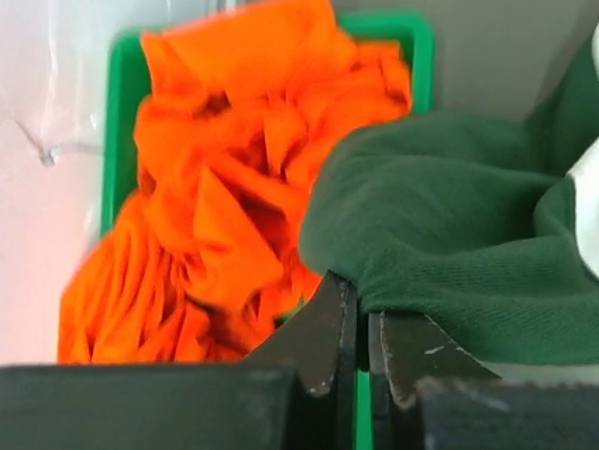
distance from camera to the point at (41, 59) in centimetres?
37.3 cm.

distance from camera to the point at (596, 117) in centimetres?
31.0 cm.

distance from camera to the point at (539, 78) in centimetres?
34.8 cm.

distance from camera to the point at (265, 20) in centimetres?
34.1 cm.

distance from camera to the point at (24, 153) in centimetres?
37.0 cm.

distance from camera to the point at (62, 243) in centimetres?
40.5 cm.

Next, the distance between the point at (41, 59) and the point at (24, 153). (in centimetres)
6.2 cm.

What's the distance from my viewpoint to the point at (529, 153) in centimetres?
31.5 cm.

